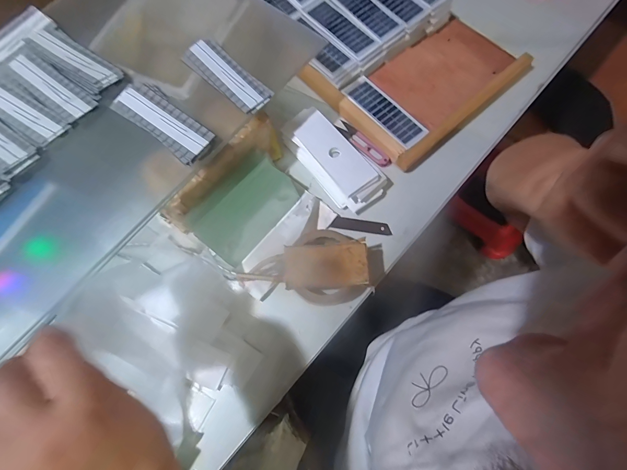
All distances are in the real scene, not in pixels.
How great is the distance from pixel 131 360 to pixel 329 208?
29.3 centimetres

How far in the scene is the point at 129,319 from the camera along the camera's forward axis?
321 mm

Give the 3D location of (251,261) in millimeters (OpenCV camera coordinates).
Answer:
(-83, 36, 417)

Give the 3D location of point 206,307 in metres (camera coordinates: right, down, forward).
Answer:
(-0.135, 0.092, 0.390)

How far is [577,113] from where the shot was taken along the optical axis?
0.780 metres

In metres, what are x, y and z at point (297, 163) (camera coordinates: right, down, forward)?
(-0.024, -0.108, 0.468)

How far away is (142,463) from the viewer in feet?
0.634

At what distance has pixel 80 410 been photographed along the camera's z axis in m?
0.173

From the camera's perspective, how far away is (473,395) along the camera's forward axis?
0.849 feet

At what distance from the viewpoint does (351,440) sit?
442 mm

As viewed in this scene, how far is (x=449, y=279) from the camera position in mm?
1124

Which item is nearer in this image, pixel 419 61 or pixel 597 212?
pixel 597 212

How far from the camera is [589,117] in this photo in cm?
77.4

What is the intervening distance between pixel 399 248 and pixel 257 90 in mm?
273

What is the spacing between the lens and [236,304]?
40.2 centimetres

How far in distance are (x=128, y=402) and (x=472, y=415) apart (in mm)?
258

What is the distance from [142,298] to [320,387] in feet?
1.352

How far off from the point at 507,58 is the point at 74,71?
2.067ft

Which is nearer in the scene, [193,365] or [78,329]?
[78,329]

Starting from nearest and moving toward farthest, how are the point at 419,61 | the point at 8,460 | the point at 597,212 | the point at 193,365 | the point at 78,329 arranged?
the point at 597,212
the point at 8,460
the point at 78,329
the point at 193,365
the point at 419,61

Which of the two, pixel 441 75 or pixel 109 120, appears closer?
pixel 109 120

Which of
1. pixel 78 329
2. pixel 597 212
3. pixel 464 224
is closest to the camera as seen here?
pixel 597 212

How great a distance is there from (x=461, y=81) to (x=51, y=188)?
0.612m
